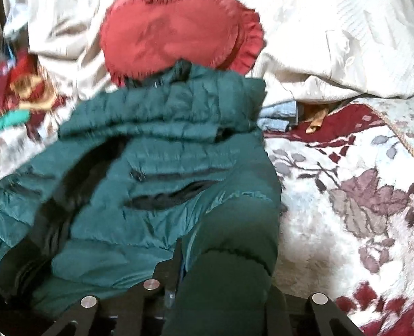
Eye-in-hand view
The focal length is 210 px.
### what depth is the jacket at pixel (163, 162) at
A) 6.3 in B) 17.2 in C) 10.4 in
C

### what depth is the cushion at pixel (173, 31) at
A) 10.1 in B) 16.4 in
B

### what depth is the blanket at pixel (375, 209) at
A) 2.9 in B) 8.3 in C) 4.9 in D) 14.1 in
B

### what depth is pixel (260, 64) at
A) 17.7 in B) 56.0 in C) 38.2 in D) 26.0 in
A

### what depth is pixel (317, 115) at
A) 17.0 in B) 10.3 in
A

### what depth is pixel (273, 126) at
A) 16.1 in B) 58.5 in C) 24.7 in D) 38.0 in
A

